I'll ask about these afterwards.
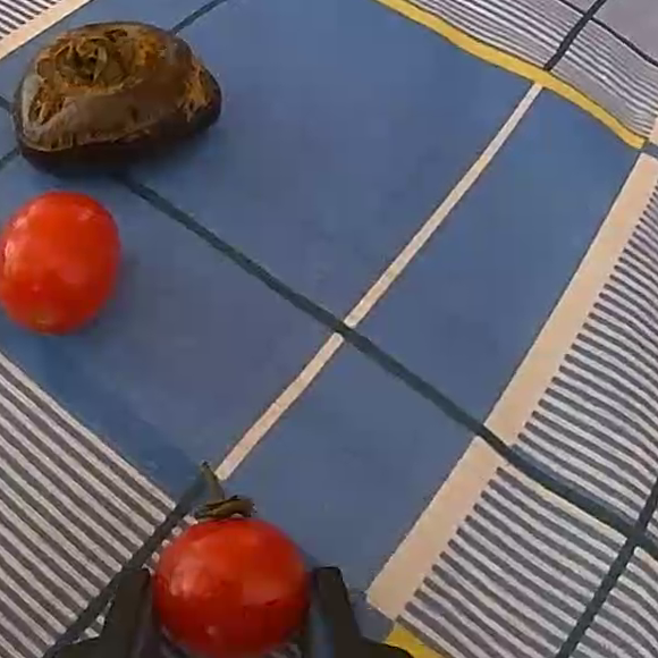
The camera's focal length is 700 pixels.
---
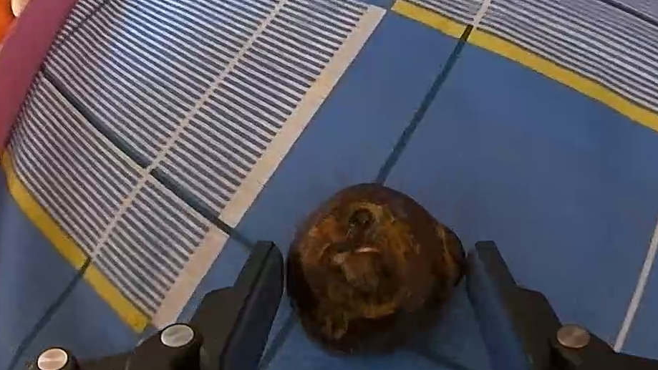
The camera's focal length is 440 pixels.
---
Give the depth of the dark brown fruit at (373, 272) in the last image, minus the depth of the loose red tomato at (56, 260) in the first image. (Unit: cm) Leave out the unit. -2.4
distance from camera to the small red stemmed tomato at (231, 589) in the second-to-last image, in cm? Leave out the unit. 10.6
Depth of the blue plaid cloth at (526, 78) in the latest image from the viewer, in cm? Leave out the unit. 15.5
